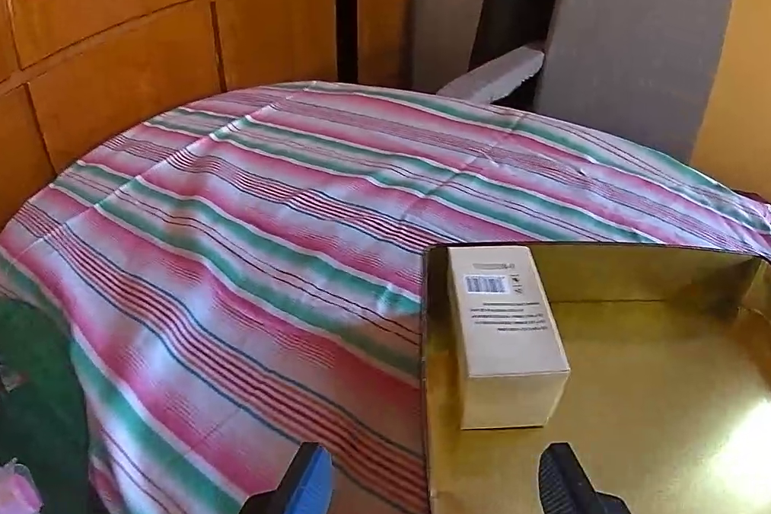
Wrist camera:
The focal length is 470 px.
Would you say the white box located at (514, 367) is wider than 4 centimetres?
Yep.

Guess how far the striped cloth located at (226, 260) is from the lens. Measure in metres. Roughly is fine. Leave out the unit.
0.35

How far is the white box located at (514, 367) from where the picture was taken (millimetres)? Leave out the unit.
222

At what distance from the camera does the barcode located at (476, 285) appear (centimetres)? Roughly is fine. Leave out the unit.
26

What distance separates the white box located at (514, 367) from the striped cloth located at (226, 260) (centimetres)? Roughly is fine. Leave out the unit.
25

